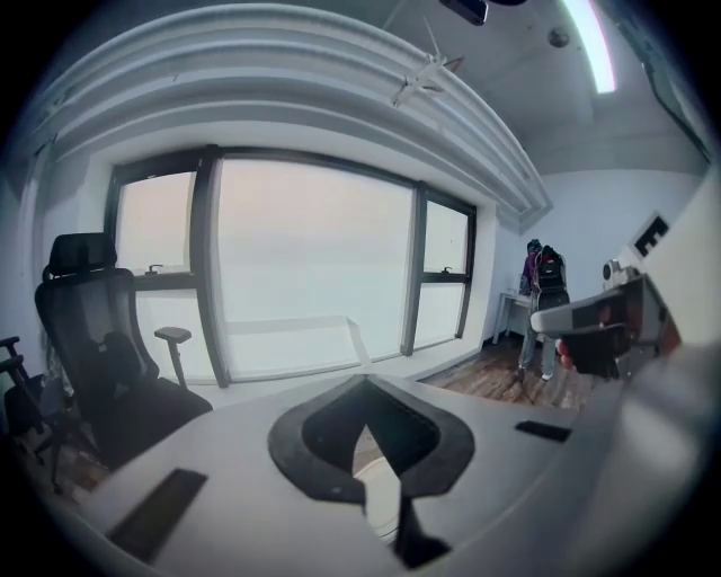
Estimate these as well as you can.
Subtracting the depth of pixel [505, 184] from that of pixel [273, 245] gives -33.3cm.
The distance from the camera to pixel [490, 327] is 193.5cm.
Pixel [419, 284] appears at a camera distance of 156.6cm.
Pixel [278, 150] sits 92.2cm from the camera.
